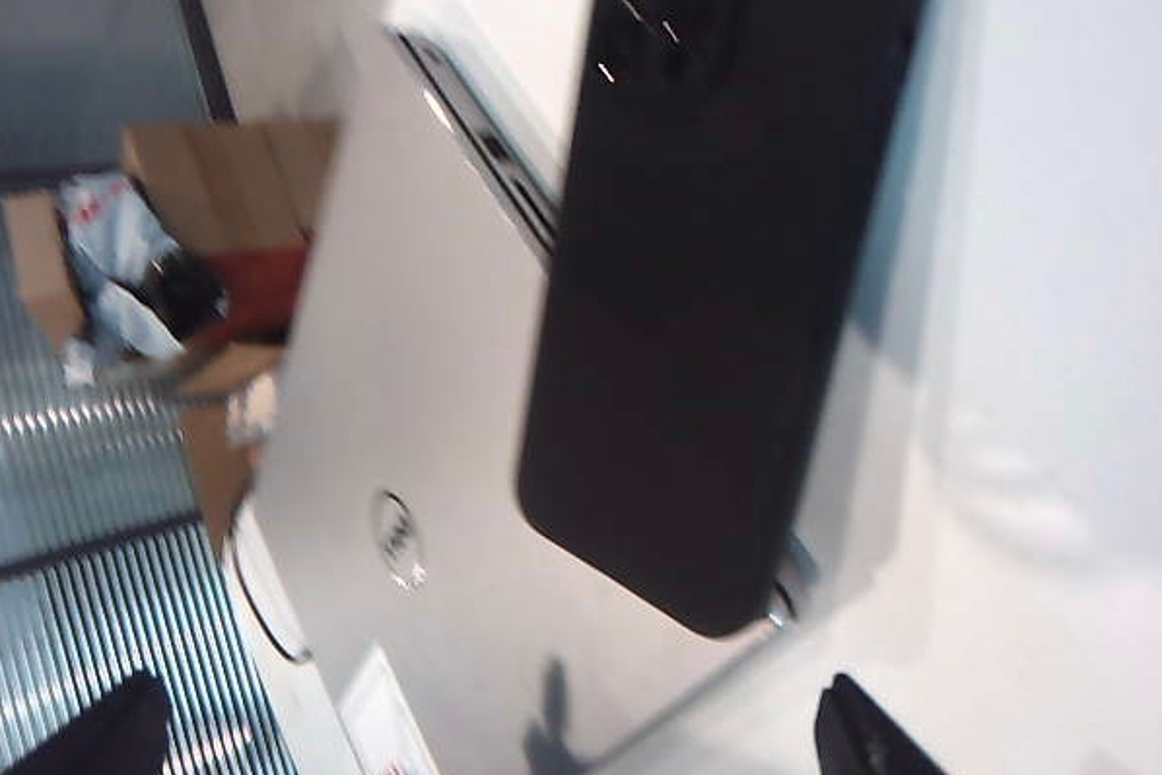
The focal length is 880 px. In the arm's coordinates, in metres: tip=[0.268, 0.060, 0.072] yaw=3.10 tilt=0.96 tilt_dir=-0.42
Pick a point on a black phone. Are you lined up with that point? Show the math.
Black phone: at (754, 26)
Going straight down, the gripper lands at: (1046, 480)
Offset right in the picture ≈ -0.064 m
Offset up in the picture ≈ 0.083 m
Picture right, in the arm's axes = (cos(yaw), sin(yaw)) = (cos(3.10), sin(3.10)) = (-0.999, 0.042)
Picture up, in the arm's axes = (-sin(yaw), cos(yaw)) = (-0.042, -0.999)
Move = offset right · picture right + offset up · picture up = -0.064 · (-0.999, 0.042) + 0.083 · (-0.042, -0.999) = (0.060, -0.086) m
Goal = tip + move = (0.268, 0.060) + (0.060, -0.086) = (0.328, -0.026) m
Distance to move = √(0.060² + (-0.086)²) = 0.105 m
Lined up (within 0.02 m)? 0.105 ≥ 0.02, so no
